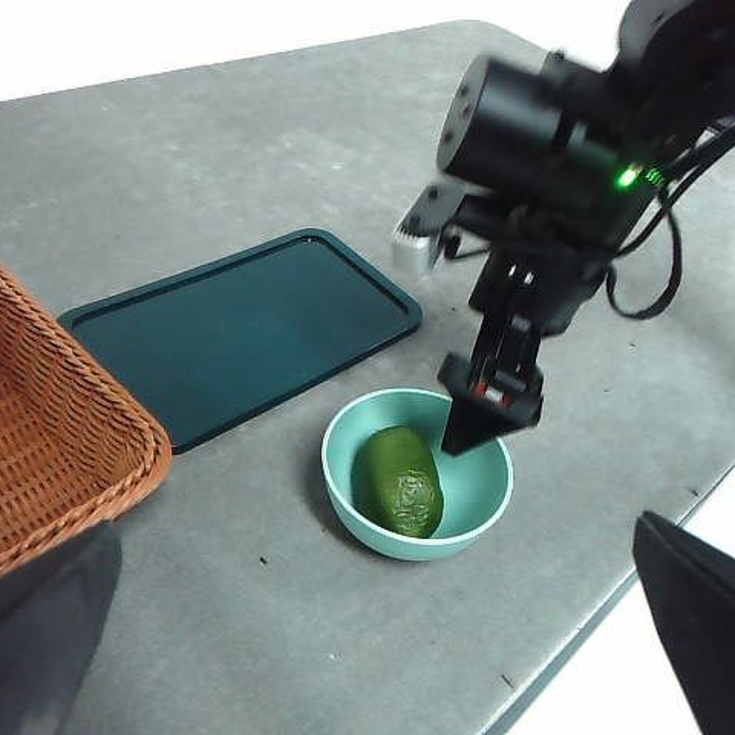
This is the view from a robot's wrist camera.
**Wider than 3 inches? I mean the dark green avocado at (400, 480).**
Nope.

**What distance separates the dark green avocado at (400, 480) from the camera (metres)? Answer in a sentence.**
The z-distance from the camera to the dark green avocado at (400, 480) is 0.427 metres.

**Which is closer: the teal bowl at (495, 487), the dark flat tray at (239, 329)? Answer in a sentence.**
The teal bowl at (495, 487) and the dark flat tray at (239, 329) differ in depth, and the closer of them is the teal bowl.

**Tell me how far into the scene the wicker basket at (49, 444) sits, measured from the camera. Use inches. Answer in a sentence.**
In camera coordinates, the wicker basket at (49, 444) has a depth of 17.7 inches.

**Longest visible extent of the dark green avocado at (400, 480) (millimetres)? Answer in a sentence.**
The estimate for the length of the dark green avocado at (400, 480) is 74 millimetres.

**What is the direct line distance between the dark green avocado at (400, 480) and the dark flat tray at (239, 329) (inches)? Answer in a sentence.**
The direct distance between the dark green avocado at (400, 480) and the dark flat tray at (239, 329) works out to 8.4 inches.

